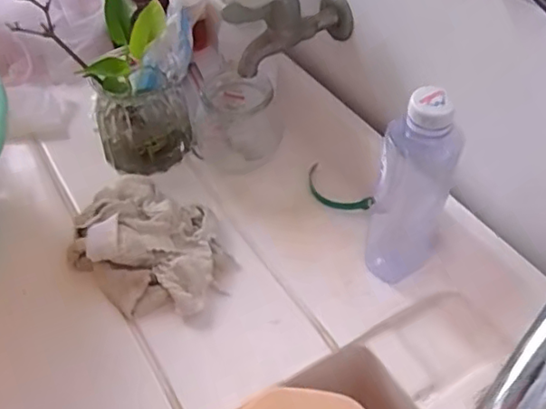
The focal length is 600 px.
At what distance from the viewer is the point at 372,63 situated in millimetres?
574

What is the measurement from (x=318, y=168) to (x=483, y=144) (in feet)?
0.543

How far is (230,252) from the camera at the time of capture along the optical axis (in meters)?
0.557

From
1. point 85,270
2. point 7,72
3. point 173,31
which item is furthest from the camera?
point 7,72

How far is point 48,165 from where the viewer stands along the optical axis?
0.672 m

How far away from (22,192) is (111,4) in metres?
0.230

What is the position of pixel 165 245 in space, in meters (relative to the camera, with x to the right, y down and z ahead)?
(-0.097, 0.037, 0.534)

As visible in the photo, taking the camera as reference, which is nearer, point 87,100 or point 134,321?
point 134,321

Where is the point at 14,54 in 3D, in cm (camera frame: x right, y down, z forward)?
(-31.6, -18.3, 71.7)

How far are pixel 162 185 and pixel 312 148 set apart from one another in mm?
163

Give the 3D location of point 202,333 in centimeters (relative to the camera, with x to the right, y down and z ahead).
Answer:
(-6.0, 11.0, 51.0)

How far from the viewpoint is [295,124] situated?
64.3 cm

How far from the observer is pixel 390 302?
533mm

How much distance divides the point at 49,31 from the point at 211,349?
1.042ft

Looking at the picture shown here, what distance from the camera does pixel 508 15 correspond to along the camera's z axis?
0.481m

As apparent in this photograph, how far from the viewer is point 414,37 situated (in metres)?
0.534

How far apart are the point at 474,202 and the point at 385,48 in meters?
0.169

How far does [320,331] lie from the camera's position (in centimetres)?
51.9

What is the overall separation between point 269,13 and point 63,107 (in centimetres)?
29.7

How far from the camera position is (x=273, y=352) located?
50.0 centimetres

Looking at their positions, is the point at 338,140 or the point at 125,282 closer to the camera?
the point at 125,282

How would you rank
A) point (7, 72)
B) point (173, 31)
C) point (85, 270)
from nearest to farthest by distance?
point (85, 270)
point (173, 31)
point (7, 72)

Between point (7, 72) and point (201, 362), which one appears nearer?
point (201, 362)
